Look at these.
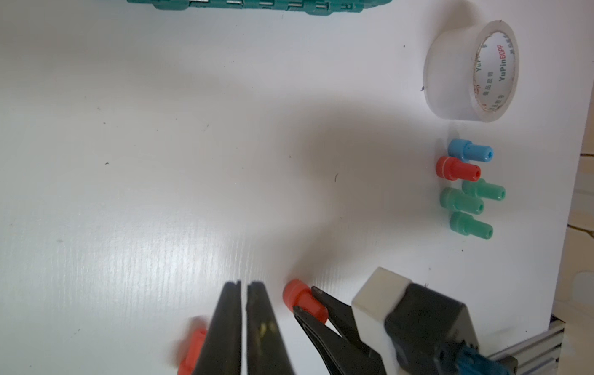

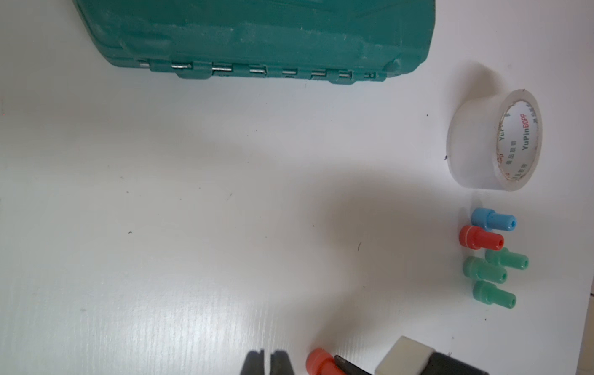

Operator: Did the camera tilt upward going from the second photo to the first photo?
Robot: no
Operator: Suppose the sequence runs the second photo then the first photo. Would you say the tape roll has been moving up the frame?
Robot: yes
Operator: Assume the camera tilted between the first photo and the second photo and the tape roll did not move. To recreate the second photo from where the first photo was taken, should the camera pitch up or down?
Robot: up
